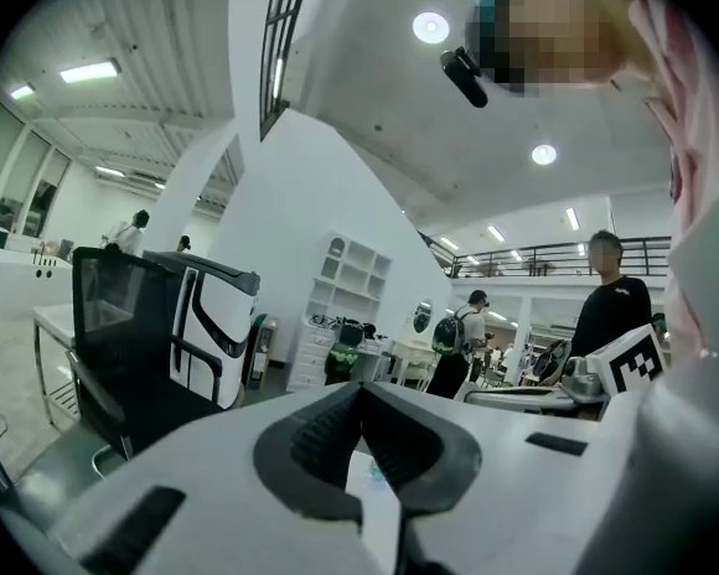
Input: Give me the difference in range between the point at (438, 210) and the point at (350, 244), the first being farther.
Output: Around 4.51 metres
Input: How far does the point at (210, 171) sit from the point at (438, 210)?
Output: Around 7.50 metres
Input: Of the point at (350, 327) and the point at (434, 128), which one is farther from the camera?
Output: The point at (434, 128)
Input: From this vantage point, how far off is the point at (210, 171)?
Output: Around 1.19 metres
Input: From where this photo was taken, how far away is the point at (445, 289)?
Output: Around 3.44 metres
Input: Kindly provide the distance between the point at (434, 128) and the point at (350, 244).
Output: Around 4.30 metres
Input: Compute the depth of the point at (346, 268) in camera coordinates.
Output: Around 2.38 metres
